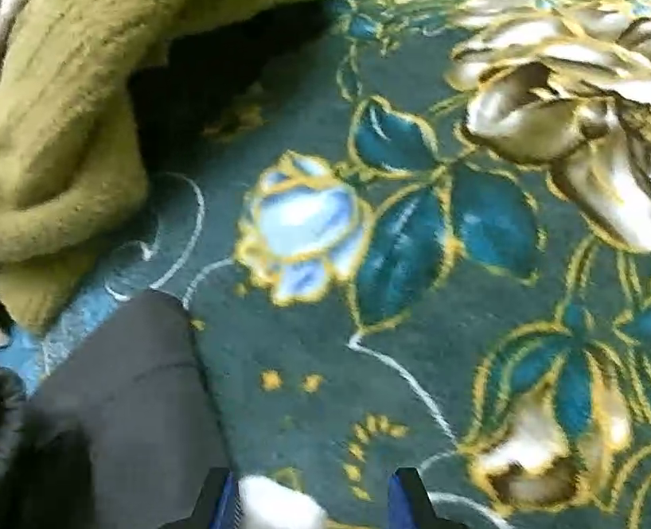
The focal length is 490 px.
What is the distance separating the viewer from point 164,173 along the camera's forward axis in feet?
0.972

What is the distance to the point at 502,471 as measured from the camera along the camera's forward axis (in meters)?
0.150

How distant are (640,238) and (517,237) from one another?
0.169 feet

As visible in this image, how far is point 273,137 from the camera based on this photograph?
10.53 inches

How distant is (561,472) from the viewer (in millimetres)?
141

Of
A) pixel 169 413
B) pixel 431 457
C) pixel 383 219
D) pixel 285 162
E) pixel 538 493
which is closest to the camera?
pixel 538 493

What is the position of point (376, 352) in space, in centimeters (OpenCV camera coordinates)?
(2.0, 3.4, 18.9)

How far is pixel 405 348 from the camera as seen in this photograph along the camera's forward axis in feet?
0.608

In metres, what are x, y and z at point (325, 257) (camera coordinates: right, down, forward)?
(0.000, -0.003, 0.218)

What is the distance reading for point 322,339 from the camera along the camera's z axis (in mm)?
202

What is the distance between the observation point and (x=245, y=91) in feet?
0.972

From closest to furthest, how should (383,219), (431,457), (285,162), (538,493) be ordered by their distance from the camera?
(538,493) < (431,457) < (383,219) < (285,162)

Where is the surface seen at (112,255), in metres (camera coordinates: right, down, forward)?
(-0.133, -0.009, 0.287)

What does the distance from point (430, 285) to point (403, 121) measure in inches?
3.53

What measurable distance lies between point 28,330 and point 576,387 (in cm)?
31.2

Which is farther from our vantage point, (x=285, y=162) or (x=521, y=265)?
(x=285, y=162)

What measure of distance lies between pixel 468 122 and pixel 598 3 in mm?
126

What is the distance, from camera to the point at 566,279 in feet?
0.558

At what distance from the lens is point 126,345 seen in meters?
0.209

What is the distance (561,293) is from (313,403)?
0.108 m

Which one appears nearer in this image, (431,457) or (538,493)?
(538,493)

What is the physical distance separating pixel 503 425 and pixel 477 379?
0.020 m
